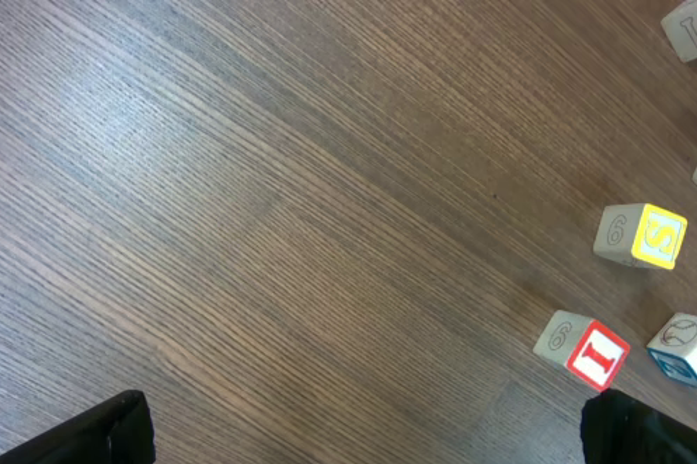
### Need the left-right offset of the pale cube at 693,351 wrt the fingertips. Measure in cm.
Right by 17.8 cm

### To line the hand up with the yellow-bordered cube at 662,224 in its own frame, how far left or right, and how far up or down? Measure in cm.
Right by 15.4 cm; down by 2.1 cm

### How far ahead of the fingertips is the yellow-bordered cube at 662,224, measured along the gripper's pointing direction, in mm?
154 mm

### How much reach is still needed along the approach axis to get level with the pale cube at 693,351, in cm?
13.2 cm

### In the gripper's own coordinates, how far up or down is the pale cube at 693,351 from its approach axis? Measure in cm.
Down by 8.8 cm

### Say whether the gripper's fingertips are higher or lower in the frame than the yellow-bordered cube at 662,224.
Lower

